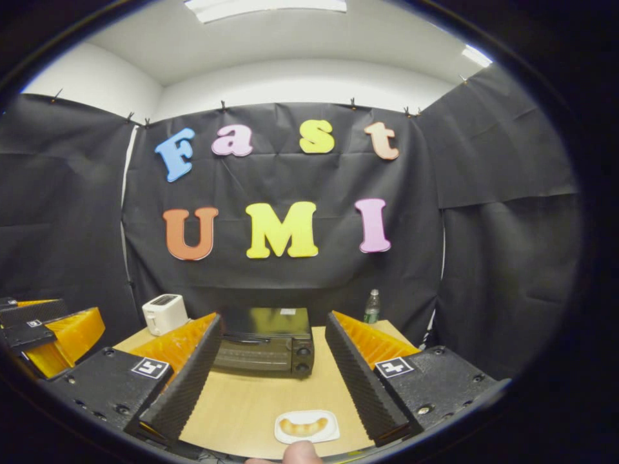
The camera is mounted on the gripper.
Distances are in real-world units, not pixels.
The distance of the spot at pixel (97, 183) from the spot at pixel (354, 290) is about 149.1 centimetres.
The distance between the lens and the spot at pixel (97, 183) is 58.0 centimetres.
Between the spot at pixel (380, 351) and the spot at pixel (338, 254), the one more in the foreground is the spot at pixel (380, 351).
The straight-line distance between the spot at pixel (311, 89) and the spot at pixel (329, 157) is 71.3 centimetres.
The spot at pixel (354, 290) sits 101.3 centimetres from the camera.
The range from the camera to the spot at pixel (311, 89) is 115.8 centimetres.
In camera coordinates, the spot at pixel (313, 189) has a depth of 107.0 centimetres.
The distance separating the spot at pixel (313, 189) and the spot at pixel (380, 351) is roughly 103.2 centimetres.
